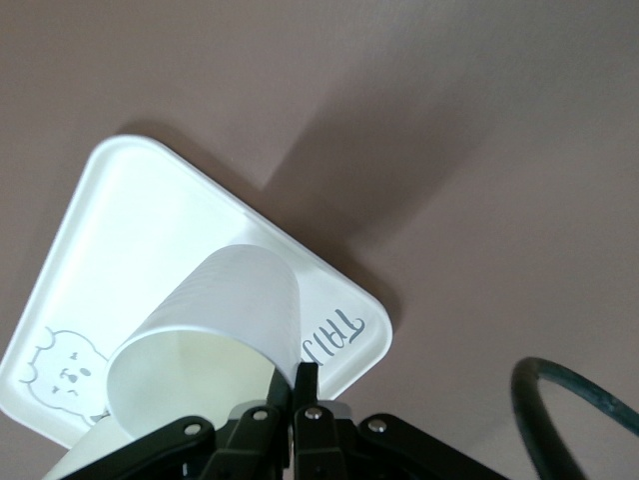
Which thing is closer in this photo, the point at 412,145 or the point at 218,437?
the point at 218,437

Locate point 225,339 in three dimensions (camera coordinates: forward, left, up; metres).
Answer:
(0.192, 0.048, -0.049)

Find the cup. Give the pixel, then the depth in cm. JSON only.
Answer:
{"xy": [221, 320], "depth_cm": 12.6}

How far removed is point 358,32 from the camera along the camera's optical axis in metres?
0.192

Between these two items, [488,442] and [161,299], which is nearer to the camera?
[161,299]

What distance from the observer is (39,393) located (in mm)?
340

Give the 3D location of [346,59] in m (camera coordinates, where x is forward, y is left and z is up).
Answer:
(0.198, -0.013, 0.094)

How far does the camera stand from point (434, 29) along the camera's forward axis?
0.187 metres

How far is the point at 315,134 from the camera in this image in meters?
0.216

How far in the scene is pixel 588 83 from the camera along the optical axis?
189mm

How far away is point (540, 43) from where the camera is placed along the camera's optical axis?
184 millimetres

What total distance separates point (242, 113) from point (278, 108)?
0.069 feet

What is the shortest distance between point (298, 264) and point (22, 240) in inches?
7.90

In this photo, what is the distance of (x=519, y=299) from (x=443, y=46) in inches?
6.19

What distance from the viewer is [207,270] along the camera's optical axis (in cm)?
16.7

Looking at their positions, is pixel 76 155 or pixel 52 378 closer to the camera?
pixel 76 155

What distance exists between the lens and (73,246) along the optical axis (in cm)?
26.2

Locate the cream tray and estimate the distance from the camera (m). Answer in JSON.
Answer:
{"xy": [131, 221], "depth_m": 0.250}

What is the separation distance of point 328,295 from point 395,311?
0.047 m
